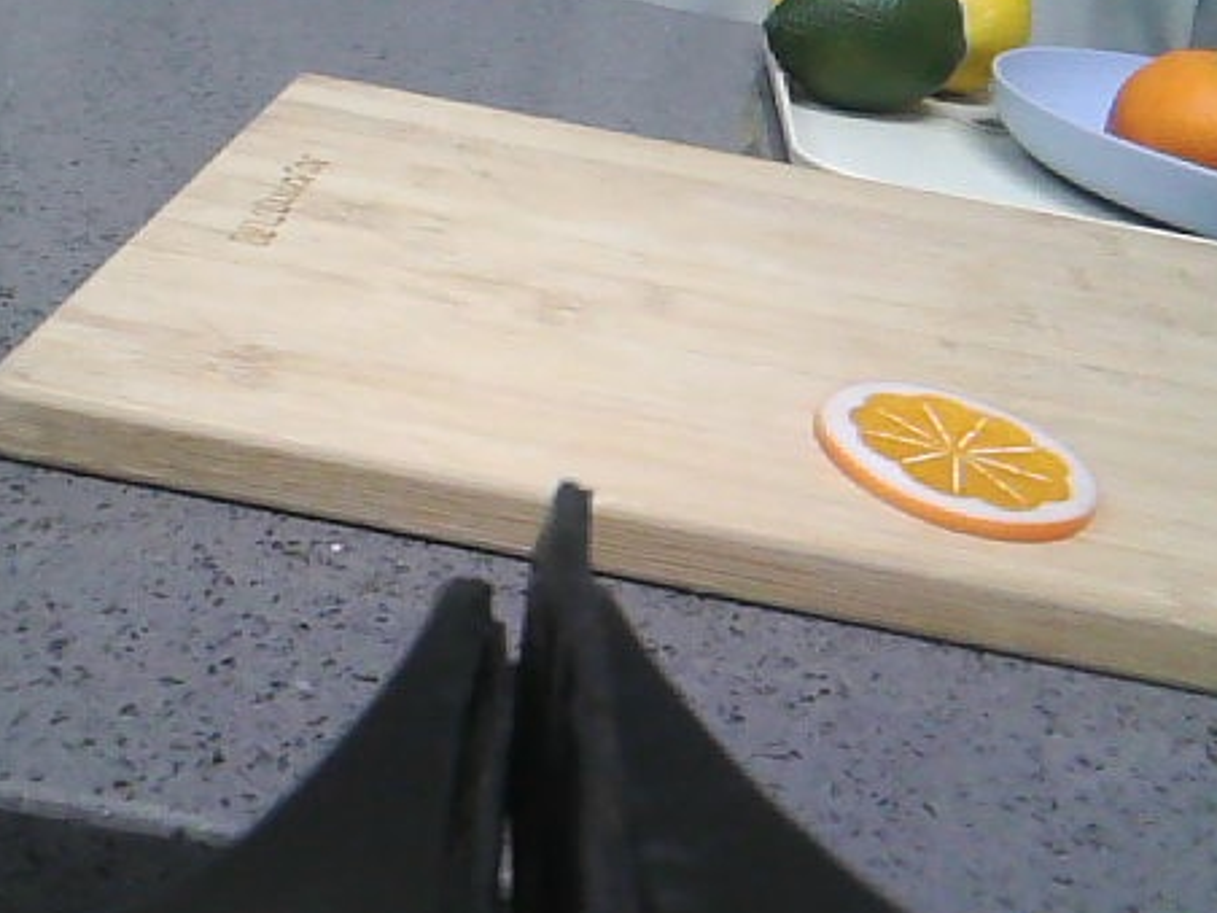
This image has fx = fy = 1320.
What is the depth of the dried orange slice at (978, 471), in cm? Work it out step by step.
Real span ≈ 5.8 cm
Edges: (821, 408), (1091, 516)
Apparent span = √((1091 - 821)² + (516 - 408)²) = 291 px
Distance = focal length × real span / apparent span = 1320 × 5.8 / 291 = 26.3 cm
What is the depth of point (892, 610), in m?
0.25
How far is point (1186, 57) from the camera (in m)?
0.50
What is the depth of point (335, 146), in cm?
39.9
